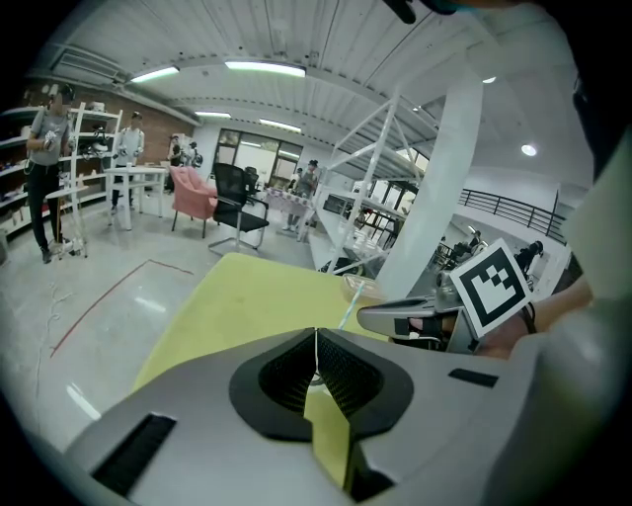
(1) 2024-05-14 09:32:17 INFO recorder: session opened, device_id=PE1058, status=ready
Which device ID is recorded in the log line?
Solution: PE1058
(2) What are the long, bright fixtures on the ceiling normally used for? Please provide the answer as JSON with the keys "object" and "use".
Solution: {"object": "ceiling lights", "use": "illuminating the room"}
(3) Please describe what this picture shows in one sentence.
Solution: A wide-angle view from behind a gripper shows its dark jaws over a yellow-green surface, with a black-and-white square marker to the right and a bright indoor workspace containing people, furniture and shelving in the background.
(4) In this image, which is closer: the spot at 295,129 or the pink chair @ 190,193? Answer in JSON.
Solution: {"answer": "pink chair @ 190,193"}
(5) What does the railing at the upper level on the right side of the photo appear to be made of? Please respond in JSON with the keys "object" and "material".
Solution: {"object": "railing", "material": "metal"}
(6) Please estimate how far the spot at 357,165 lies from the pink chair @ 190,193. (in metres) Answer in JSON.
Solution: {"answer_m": 2.09}
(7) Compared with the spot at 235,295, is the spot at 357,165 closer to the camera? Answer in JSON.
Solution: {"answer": false}
